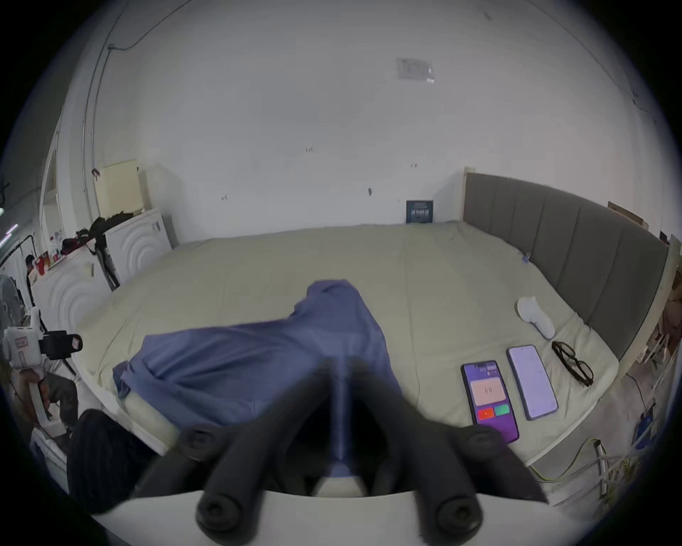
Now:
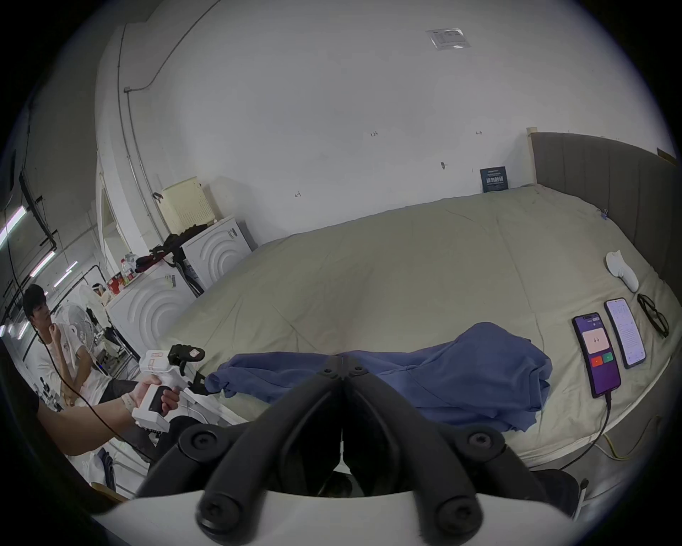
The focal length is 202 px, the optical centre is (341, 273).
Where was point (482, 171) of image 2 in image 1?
[408, 202]
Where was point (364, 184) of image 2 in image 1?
[289, 198]
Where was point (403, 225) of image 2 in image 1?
[313, 247]
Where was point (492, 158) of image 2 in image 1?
[422, 191]
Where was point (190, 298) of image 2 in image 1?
[106, 291]
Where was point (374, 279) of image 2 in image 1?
[264, 300]
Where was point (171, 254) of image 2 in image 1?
[94, 240]
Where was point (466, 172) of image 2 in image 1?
[393, 201]
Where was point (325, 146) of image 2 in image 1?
[261, 154]
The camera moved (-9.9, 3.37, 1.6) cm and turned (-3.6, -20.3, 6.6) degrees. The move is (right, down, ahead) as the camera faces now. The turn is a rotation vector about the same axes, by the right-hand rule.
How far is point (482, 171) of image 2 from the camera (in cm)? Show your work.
Same point in image 1: (408, 202)
Lens distortion: too large to triangulate
Estimated depth ≈ 89.1 cm
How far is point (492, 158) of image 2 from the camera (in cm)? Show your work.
Same point in image 1: (422, 191)
Lens distortion: too large to triangulate
Estimated depth ≈ 82.5 cm
